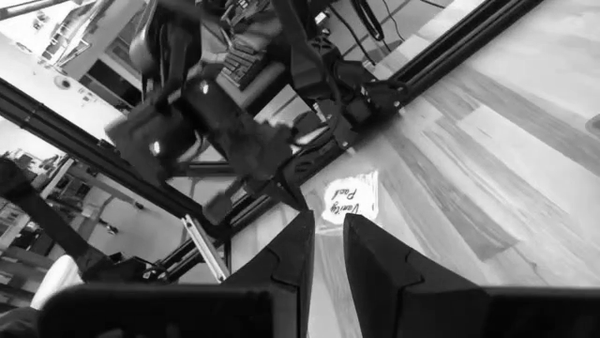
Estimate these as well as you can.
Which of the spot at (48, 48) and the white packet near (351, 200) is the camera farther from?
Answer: The spot at (48, 48).
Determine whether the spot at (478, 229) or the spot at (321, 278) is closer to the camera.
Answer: The spot at (478, 229).
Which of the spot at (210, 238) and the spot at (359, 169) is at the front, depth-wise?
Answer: The spot at (359, 169).
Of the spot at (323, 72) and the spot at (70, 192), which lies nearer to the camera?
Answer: The spot at (323, 72).
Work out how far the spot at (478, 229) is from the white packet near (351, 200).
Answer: About 7.2 inches.
